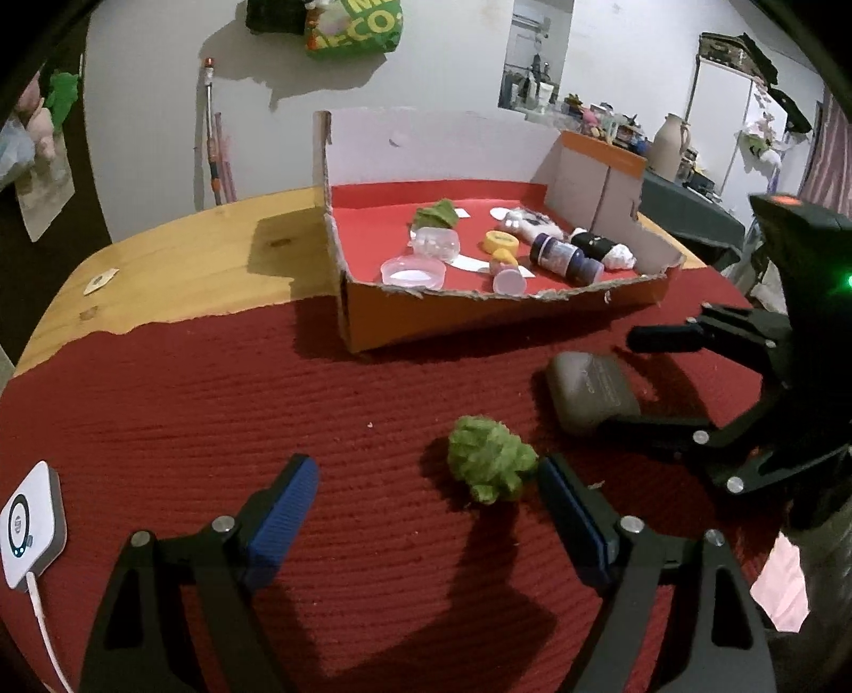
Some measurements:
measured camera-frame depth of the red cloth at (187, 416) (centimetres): 12
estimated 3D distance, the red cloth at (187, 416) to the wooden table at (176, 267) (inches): 7
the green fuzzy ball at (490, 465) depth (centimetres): 11
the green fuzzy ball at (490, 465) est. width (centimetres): 3
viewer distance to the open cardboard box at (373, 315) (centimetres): 14
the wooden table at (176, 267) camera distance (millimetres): 213
